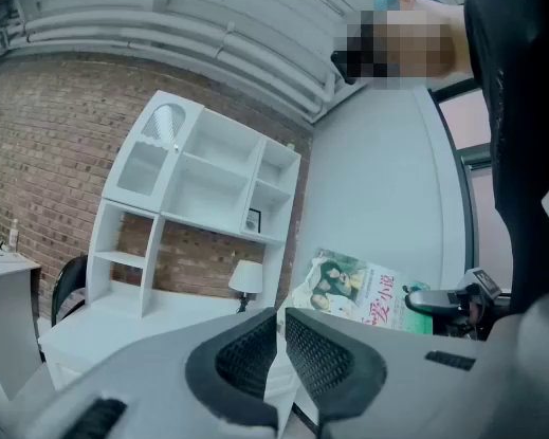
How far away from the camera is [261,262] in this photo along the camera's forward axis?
123.2 cm

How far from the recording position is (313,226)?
52.38 inches

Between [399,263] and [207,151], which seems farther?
[207,151]

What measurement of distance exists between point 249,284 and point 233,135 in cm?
96.9

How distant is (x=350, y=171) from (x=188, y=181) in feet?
3.805

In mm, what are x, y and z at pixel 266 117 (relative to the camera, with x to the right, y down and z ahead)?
(-87, -980, 1414)

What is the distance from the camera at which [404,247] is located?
0.693 metres

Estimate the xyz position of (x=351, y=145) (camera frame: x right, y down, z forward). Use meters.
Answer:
(0.635, -0.627, 1.197)

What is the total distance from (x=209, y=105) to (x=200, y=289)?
57.08 inches

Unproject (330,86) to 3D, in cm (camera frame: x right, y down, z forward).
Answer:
(50.3, -124.9, 121.0)

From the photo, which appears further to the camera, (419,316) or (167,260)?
(167,260)

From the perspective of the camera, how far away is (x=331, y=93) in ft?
3.926

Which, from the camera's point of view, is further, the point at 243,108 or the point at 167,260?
the point at 243,108

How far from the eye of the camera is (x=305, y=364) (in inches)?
2.94

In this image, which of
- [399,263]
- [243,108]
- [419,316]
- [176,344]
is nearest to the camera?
[176,344]

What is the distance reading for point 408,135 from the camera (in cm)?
78.4

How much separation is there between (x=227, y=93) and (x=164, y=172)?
109.0 centimetres

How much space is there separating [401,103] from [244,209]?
4.485 feet

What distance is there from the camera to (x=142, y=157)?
643 millimetres

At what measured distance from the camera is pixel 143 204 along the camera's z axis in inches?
24.51

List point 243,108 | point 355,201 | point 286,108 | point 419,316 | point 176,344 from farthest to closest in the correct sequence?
point 286,108, point 243,108, point 355,201, point 419,316, point 176,344

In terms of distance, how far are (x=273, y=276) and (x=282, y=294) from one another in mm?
435

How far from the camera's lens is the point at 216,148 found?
3.539 ft
